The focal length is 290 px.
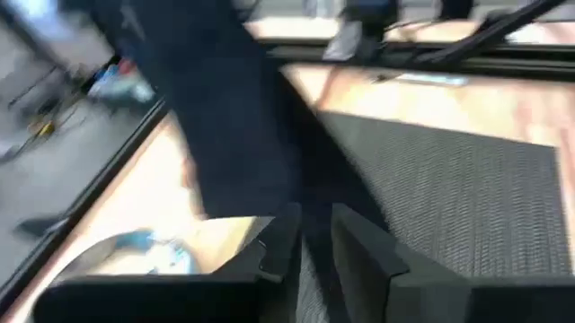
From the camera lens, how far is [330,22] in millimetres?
670

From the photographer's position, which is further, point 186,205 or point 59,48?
point 59,48

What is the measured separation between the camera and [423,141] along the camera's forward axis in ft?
1.424

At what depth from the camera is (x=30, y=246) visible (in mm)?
418

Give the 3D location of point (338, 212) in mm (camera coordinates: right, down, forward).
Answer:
(16, 16, 96)

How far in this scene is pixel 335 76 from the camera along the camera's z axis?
1.852 ft

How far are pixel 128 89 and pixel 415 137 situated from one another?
5.564ft

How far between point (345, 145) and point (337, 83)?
156 mm

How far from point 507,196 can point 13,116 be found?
288.4 centimetres

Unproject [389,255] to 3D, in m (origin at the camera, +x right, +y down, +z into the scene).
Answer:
(0.023, 0.021, 0.066)

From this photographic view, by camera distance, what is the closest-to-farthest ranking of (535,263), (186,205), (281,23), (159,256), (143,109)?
(535,263) → (159,256) → (186,205) → (281,23) → (143,109)

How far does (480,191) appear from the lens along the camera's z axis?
0.370m

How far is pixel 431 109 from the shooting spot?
0.471 meters

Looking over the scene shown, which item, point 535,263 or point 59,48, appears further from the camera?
point 59,48

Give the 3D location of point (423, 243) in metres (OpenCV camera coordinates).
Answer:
(0.158, 0.094, 0.342)

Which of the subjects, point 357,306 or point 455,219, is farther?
point 455,219

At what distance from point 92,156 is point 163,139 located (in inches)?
63.61

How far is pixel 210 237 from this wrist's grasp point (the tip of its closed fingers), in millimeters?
318

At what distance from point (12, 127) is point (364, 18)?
2.673 meters

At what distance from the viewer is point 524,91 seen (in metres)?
0.463

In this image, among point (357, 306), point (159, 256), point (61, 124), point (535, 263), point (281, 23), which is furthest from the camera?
point (61, 124)

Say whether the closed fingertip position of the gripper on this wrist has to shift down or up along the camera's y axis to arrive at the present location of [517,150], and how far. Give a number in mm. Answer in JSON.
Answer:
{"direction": "up", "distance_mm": 39}

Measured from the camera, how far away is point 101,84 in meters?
1.781

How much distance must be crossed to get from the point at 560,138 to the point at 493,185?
0.131 m

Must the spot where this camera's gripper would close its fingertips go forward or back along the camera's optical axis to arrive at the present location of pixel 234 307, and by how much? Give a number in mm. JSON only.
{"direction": "back", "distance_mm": 74}

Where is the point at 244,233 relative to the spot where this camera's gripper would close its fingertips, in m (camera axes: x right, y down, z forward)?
(-0.071, 0.074, 0.280)

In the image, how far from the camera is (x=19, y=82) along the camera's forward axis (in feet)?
7.044
